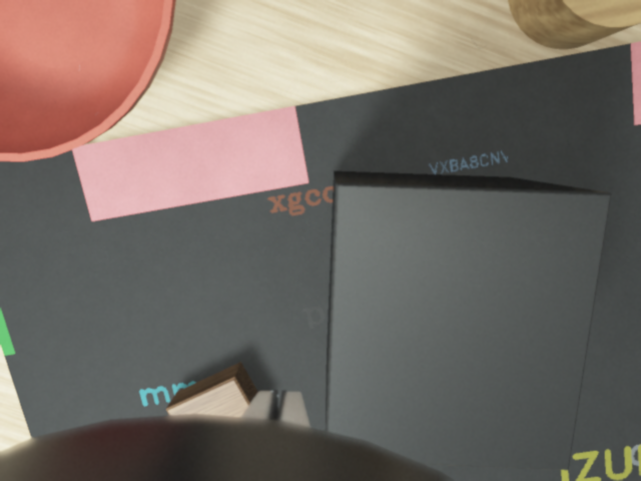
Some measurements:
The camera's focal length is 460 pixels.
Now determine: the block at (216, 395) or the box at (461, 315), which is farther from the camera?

The block.

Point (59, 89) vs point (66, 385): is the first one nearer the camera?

Yes.

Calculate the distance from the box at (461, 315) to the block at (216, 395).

5.3 in.

